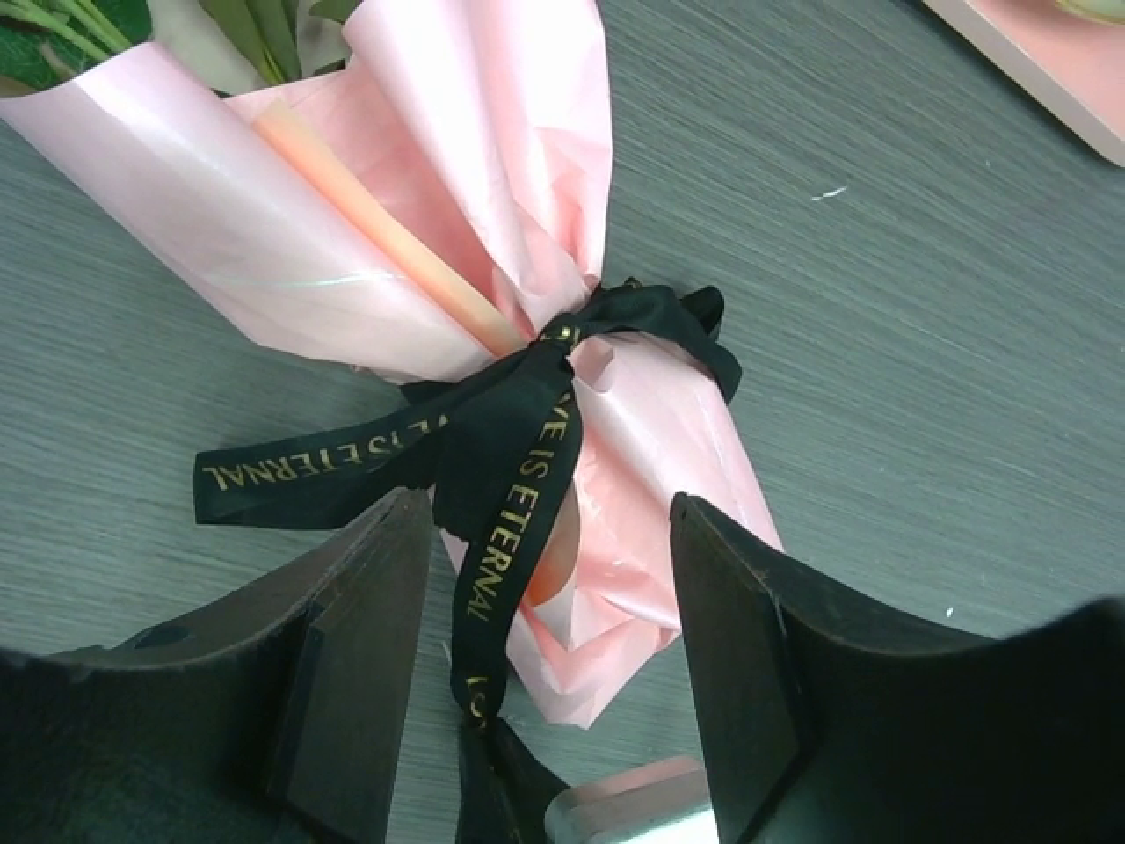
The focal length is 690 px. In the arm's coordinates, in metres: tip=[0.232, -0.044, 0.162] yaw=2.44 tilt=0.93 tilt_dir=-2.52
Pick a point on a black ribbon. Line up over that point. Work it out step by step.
Black ribbon: pixel (494, 440)
Spot straight below the gripper: (473, 483)
Error right in the image: about 0.005 m
Error up in the image: about 0.015 m
Image right, in the arm's axes = (cos(yaw), sin(yaw)) = (cos(2.44), sin(2.44)) = (-0.764, 0.645)
Image up, in the arm's axes = (-sin(yaw), cos(yaw)) = (-0.645, -0.764)
Move = error right * image right + error up * image up = 0.005 * (-0.764, 0.645) + 0.015 * (-0.645, -0.764) = (-0.013, -0.008) m
Goal = tip + move = (0.232, -0.044) + (-0.013, -0.008) = (0.219, -0.052) m
Distance to move = sqrt((-0.013)^2 + (-0.008)^2) = 0.015 m
Already lined up (within 0.02 m)? 0.015 < 0.02, so yes
